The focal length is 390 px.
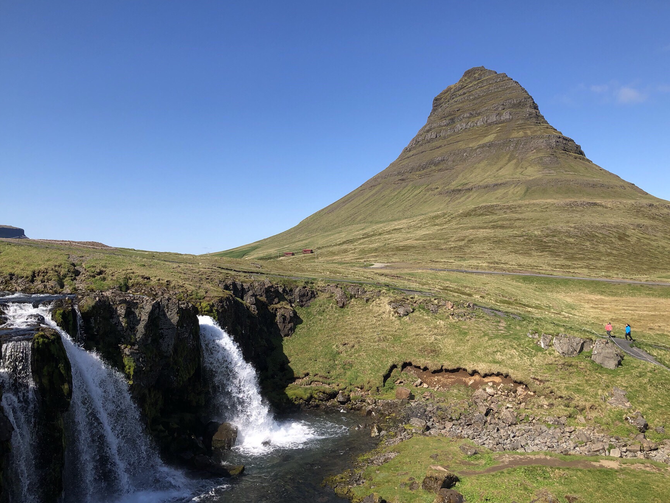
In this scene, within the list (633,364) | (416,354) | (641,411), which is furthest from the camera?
(416,354)

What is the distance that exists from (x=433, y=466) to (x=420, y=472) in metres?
1.20

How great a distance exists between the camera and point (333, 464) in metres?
33.4

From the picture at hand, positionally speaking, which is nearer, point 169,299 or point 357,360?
point 169,299

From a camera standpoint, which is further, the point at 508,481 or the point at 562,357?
the point at 562,357

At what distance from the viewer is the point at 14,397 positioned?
23204 millimetres

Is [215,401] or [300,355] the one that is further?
[300,355]

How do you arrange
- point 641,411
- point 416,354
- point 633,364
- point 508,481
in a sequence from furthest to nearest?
point 416,354 → point 633,364 → point 641,411 → point 508,481

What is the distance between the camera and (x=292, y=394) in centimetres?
4775

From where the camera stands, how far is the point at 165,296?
43.7 m

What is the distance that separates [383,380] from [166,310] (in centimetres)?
2656

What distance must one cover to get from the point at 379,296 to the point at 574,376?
30486 mm

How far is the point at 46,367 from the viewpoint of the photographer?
24994 mm

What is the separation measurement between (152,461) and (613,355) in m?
45.9

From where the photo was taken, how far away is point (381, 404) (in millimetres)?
44811

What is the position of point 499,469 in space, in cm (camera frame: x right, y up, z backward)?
(1221, -1612, -2902)

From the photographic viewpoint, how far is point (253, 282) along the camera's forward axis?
205 ft

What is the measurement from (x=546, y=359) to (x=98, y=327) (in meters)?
46.3

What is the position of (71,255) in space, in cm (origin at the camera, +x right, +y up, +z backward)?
(-3565, -61, -5409)

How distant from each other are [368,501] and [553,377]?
86.2ft

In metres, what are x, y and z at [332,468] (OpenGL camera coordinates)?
(-0.22, -18.08, -32.80)

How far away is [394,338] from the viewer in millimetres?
55488

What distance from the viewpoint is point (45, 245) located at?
6619cm
